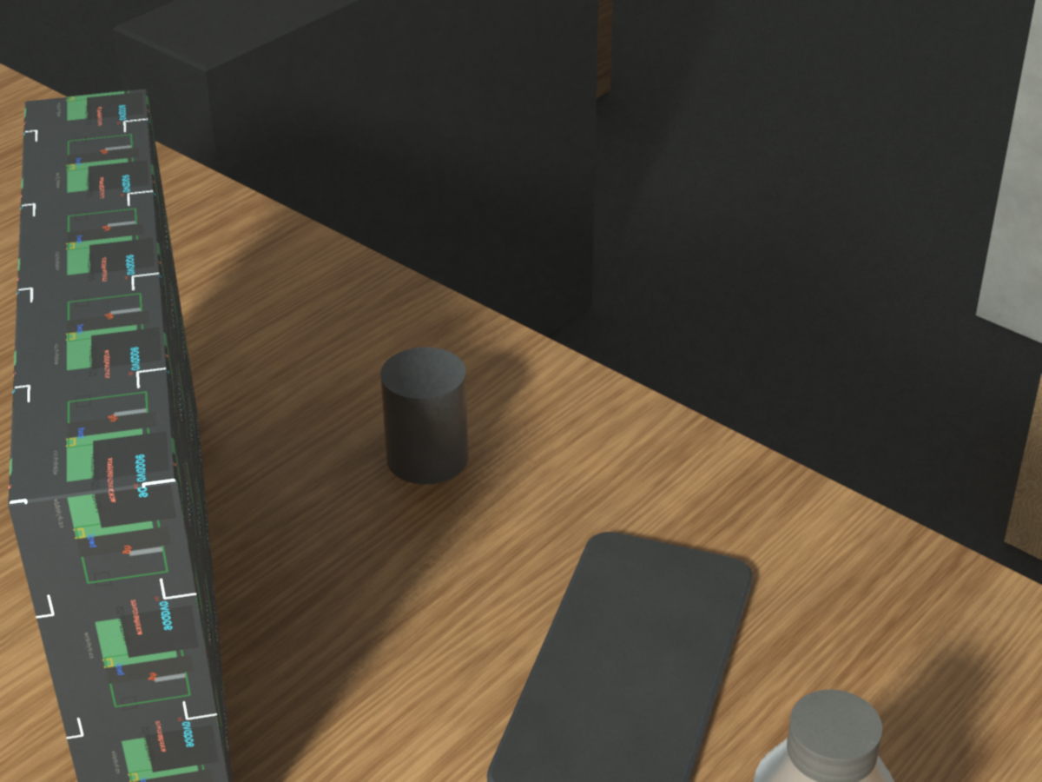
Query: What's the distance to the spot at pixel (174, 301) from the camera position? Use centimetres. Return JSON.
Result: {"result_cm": 74.9}
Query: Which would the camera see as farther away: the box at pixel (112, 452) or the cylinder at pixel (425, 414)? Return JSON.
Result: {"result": "cylinder"}
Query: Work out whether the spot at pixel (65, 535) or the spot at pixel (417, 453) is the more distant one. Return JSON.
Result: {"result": "spot at pixel (417, 453)"}
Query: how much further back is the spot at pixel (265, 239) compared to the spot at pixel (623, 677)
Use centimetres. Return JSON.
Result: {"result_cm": 28.3}
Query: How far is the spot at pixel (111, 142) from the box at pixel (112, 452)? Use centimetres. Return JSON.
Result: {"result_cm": 20.7}
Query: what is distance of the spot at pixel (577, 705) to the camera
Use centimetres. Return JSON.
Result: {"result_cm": 71.1}
